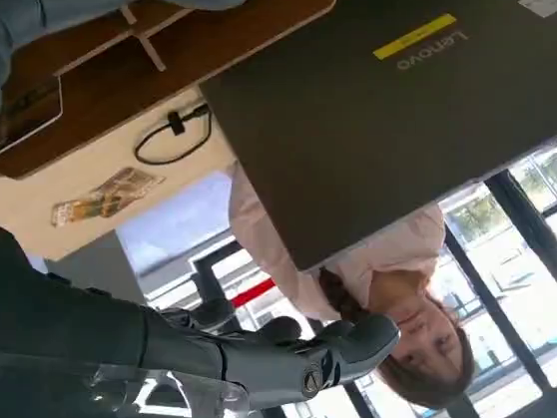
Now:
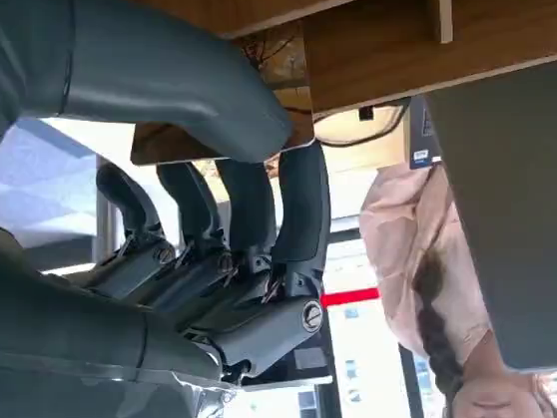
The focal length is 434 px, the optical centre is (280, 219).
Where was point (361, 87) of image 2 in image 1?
[121, 110]
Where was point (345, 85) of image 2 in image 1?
[110, 112]
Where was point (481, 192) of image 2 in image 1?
[260, 160]
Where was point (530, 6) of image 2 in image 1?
[209, 35]
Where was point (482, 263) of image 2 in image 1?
[271, 208]
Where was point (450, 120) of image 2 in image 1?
[228, 115]
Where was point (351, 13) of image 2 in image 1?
[101, 63]
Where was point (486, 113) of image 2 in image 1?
[252, 103]
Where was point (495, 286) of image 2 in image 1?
[282, 220]
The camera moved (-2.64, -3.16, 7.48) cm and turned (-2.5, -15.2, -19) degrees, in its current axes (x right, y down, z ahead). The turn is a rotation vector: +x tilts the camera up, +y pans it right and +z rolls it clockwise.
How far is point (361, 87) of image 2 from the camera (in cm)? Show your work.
Match in image 1: (121, 110)
Lens distortion: small
Corrected for the turn = (121, 110) rotated by (2.5, 15.2, 19) degrees = (284, 70)
Shift in x = 284 − 361 = -77 px
Pixels from centre = 284 − 280 = 4 px
Depth = (focal length × move right − pixels from centre × move ahead) ÷ shift = (434 × (-2.64) − 4 × 7.48) ÷ (-77) = (-1145.76 − 29.92) ÷ (-77) = -1175.68 ÷ (-77) = 15.3 cm
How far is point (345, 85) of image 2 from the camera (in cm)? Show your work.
Match in image 1: (110, 112)
Lens distortion: small
Corrected for the turn = (110, 112) rotated by (2.5, 15.2, 19) degrees = (274, 69)
Shift in x = 274 − 345 = -71 px
Pixels from centre = 274 − 280 = -6 px
Depth = (focal length × move right − pixels from centre × move ahead) ÷ shift = (434 × (-2.64) − (-6) × 7.48) ÷ (-71) = (-1145.76 − (-44.88)) ÷ (-71) = -1100.88 ÷ (-71) = 15.5 cm
